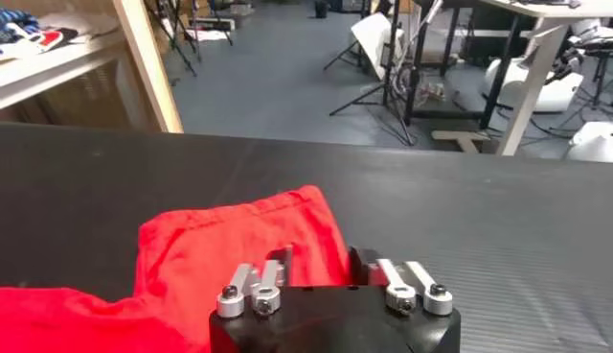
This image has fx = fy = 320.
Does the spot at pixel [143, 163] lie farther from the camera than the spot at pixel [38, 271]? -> Yes
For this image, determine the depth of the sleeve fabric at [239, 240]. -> 24.7 cm
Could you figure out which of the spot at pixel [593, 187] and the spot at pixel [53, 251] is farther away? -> The spot at pixel [593, 187]
